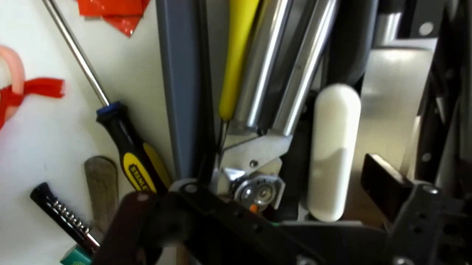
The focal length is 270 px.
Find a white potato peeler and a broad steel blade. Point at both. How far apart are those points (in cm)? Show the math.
White potato peeler: pixel (333, 154), depth ≈ 18.0 cm
Broad steel blade: pixel (395, 84), depth ≈ 17.7 cm
Difference across the image ≈ 6.0 cm
Depth difference = 18.0 − 17.7 = 0.3 cm
Distance = √(difference across the image² + depth difference²) = √(6.0² + 0.3²) = 6.0 cm
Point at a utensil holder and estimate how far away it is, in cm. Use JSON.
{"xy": [181, 92], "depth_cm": 17.2}
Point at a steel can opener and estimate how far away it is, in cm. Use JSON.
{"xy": [254, 147], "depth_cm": 18.2}
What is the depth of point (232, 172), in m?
0.188
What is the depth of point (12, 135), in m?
0.232
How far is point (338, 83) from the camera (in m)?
0.185
